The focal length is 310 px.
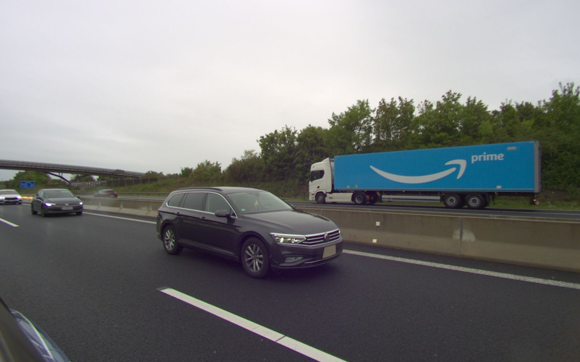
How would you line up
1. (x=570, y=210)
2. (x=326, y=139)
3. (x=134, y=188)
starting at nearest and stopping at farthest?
(x=570, y=210) → (x=326, y=139) → (x=134, y=188)

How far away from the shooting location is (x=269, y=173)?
45.9 metres

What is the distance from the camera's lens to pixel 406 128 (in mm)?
37069

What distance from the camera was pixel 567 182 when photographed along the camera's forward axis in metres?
16.9

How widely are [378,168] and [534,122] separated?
16.3 m

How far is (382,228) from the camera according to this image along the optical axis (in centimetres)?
755

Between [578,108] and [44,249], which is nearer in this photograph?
[44,249]

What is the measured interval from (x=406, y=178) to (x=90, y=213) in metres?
20.8

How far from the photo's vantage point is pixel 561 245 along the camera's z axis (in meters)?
5.41

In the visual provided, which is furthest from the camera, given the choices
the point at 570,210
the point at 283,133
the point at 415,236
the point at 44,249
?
the point at 283,133

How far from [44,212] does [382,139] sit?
32.1 metres

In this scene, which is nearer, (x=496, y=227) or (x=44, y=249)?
(x=496, y=227)

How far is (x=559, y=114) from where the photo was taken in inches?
1014

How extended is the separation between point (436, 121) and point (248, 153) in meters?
31.4

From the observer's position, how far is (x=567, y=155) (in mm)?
16959

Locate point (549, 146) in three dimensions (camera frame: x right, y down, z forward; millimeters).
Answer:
(14382, -1886, 17429)

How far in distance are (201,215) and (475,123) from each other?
30.0m

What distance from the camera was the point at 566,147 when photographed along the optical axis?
17.0 meters

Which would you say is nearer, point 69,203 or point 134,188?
point 69,203

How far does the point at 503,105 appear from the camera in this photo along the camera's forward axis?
29053mm

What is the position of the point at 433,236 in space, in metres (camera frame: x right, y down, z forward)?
(3.10, 1.17, 6.79)

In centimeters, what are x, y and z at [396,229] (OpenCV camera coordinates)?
(248, 110, 728)

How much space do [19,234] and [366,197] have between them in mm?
20701
